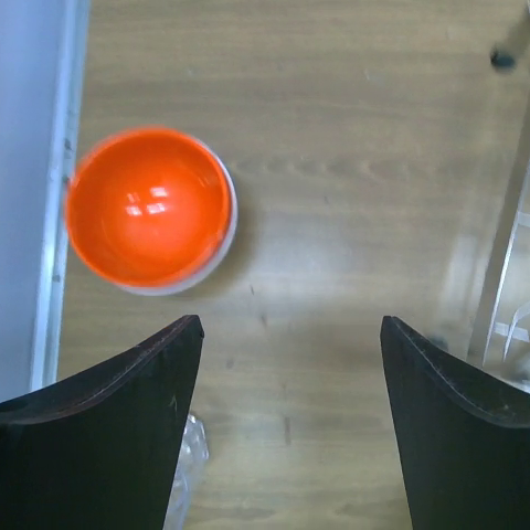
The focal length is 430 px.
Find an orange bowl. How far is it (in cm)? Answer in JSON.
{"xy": [149, 203], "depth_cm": 31.8}
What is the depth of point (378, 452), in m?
0.35
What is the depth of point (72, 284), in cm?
36.6
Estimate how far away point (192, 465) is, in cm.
35.5
